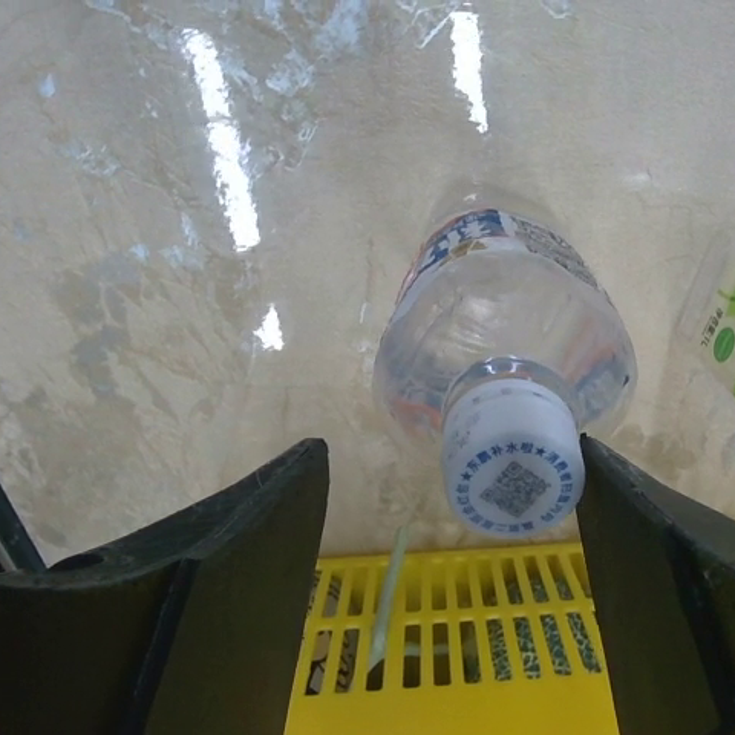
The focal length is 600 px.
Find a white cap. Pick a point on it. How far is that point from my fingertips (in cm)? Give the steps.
Where the fingertips would meet: pixel (449, 449), depth ~ 14.9 cm
White cap: pixel (512, 455), depth ~ 12.2 cm
Forward = object depth - fingertip depth = 12.2 - 14.9 = -2.7 cm
Right of the fingertips ~ 1.3 cm
Down from the fingertips ~ -0.2 cm
Distance = sqrt(forward**2 + right**2 + down**2) = sqrt((-2.7)**2 + 1.3**2 + (-0.2)**2) = 3.0 cm
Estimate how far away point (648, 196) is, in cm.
29.8
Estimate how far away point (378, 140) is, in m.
0.277
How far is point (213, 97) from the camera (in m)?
0.263
